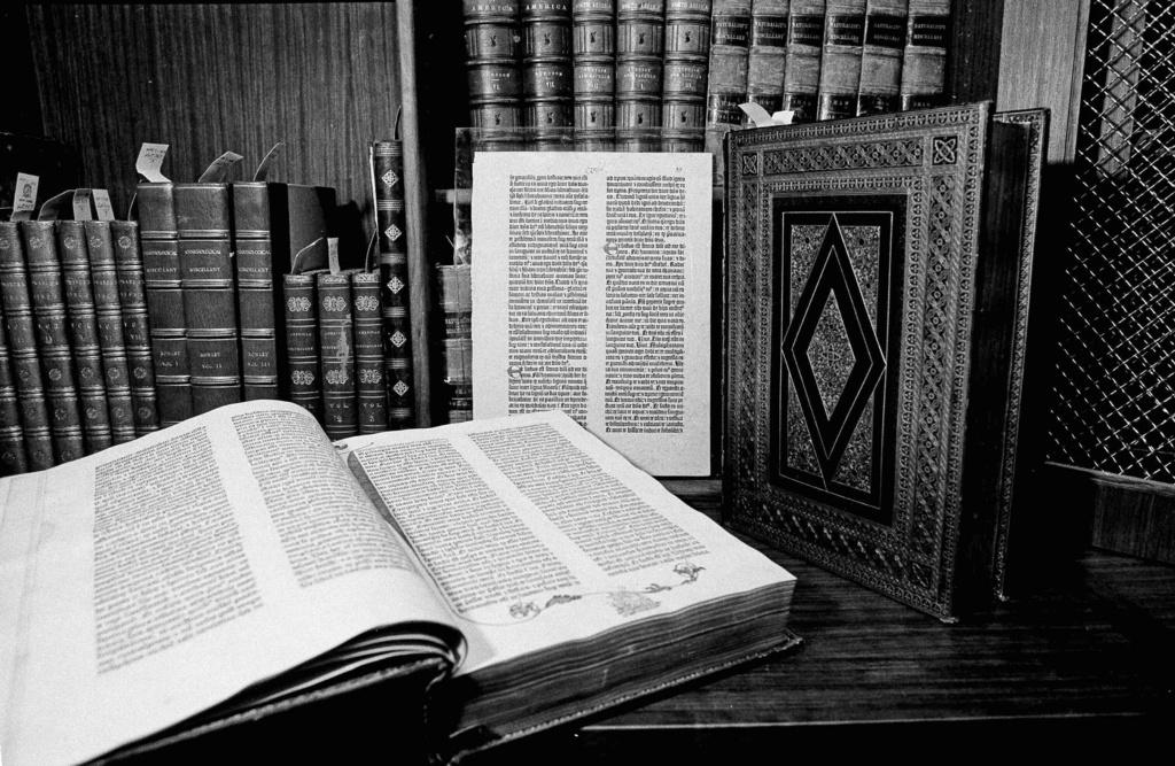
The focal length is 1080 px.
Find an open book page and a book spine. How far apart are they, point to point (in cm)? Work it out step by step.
Open book page: pixel (547, 532), depth: about 100.2 cm
Book spine: pixel (395, 283), depth: about 136.0 cm
Difference across the image: about 33.5 cm
Depth difference = 136.0 - 100.2 = 35.8 cm
Distance = sqrt(difference across the image^2 + depth difference^2) = sqrt(33.5^2 + 35.8^2) = 49.0 cm
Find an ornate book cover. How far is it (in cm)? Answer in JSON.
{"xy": [876, 346], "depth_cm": 100.1}
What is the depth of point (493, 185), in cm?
130.7
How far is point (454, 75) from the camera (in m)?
1.356
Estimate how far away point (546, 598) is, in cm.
89.4
